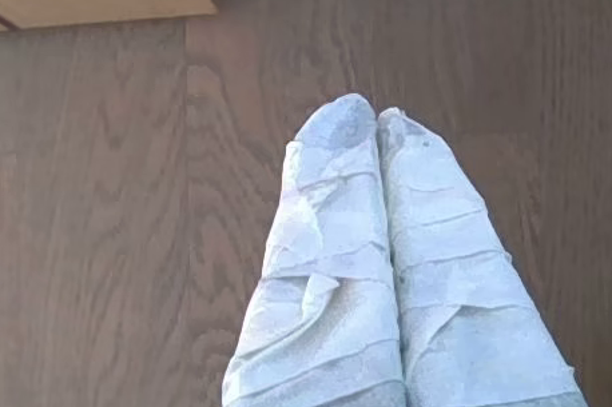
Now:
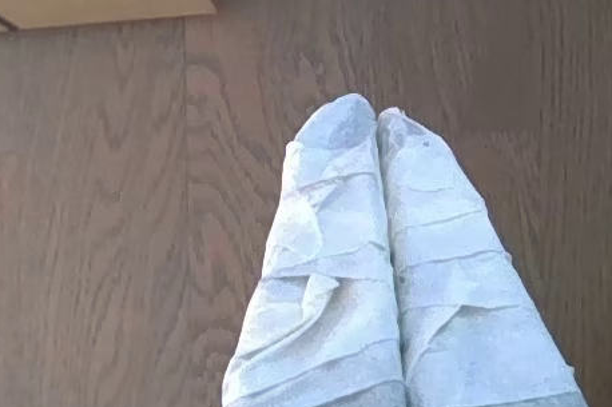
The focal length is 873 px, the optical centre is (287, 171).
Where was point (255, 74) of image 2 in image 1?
[256, 74]
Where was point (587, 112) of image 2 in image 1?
[588, 113]
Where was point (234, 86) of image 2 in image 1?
[234, 86]
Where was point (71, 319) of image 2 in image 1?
[70, 320]
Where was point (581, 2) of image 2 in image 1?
[583, 3]
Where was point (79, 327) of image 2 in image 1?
[78, 328]
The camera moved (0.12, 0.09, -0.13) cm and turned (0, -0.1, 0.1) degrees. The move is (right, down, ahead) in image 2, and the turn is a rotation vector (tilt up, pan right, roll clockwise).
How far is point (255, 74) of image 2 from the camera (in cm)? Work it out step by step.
In image 1: (256, 74)
Lens distortion: small
With the camera's turn undone = (256, 74) rotated by (0, 0.1, -0.1) degrees = (257, 74)
Shift in x = 257 - 255 = 2 px, too small to triangulate
Depth ≈ 66.5 cm
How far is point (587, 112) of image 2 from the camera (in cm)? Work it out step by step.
In image 1: (588, 113)
Lens distortion: small
With the camera's turn undone = (588, 113) rotated by (0, 0.1, -0.1) degrees = (590, 112)
Shift in x = 590 - 587 = 3 px, too small to triangulate
Depth ≈ 64.7 cm
